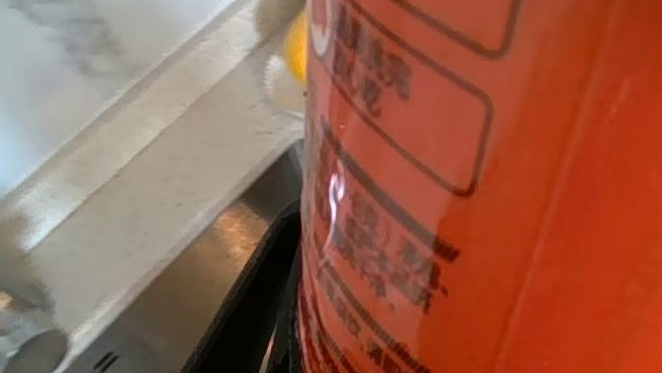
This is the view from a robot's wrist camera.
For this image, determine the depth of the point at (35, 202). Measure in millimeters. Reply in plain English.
It's roughly 519 mm from the lens.

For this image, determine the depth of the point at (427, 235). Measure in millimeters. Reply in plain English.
The point at (427, 235) sits about 53 mm away.

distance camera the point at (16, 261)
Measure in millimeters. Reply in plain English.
Estimated at 510 mm.

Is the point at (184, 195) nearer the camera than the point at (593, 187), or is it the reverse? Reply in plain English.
The point at (593, 187) is the nearer one.

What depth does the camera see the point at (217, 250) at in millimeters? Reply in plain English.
It's about 563 mm away.

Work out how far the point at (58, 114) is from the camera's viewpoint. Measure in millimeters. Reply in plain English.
508 mm, roughly.

